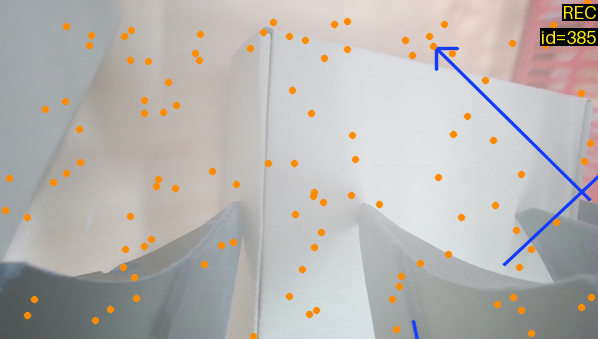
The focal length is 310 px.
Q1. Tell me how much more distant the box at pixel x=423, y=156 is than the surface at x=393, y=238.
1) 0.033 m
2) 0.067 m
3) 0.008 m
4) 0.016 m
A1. 2)

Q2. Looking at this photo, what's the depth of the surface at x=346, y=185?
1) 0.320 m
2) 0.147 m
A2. 2)

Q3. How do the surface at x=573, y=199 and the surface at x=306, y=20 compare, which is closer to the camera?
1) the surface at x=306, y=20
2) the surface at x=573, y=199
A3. 1)

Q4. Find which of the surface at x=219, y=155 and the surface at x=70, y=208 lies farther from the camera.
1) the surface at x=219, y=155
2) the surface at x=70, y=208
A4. 1)

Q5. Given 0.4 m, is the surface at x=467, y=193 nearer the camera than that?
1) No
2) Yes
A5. 2)

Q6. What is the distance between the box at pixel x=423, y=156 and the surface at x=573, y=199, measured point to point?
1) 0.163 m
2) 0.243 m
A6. 1)

